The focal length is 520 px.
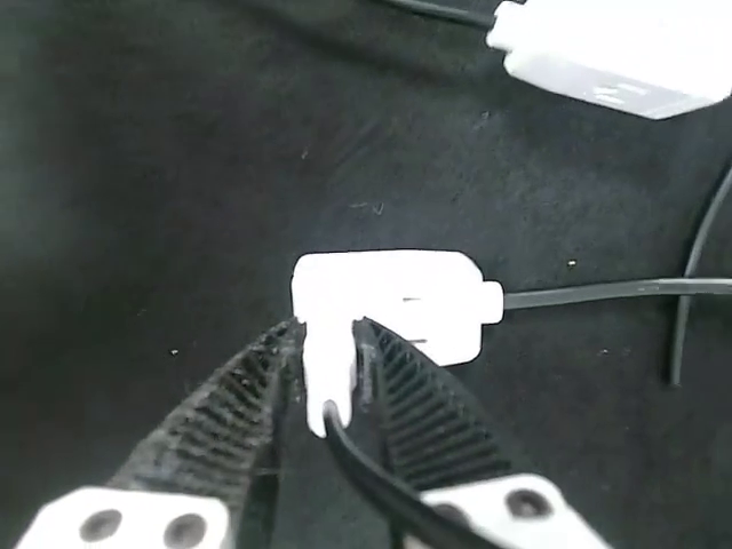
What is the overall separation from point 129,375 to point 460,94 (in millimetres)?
129

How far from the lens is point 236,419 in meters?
0.10

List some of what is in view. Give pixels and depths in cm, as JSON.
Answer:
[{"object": "white rectangular outlet block", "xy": [395, 297], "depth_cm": 13.6}]

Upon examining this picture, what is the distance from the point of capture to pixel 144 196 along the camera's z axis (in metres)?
0.15

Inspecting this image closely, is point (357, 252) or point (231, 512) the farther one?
point (357, 252)

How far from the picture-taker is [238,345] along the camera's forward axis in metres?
0.16

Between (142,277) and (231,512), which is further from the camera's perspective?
(142,277)

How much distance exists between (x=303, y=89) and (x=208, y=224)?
4.8 centimetres

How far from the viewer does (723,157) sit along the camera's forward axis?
148 mm

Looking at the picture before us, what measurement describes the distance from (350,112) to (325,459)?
103 mm

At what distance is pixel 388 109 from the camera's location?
14.9 centimetres

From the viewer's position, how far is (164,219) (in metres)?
0.15

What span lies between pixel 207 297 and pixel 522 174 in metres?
0.10

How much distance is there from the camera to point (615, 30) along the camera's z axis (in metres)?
0.12

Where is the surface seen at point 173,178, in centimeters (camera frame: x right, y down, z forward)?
(-5.5, -2.6, 15.3)

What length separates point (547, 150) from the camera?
14.9cm

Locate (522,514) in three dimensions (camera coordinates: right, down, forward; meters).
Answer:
(0.024, 0.036, 0.077)
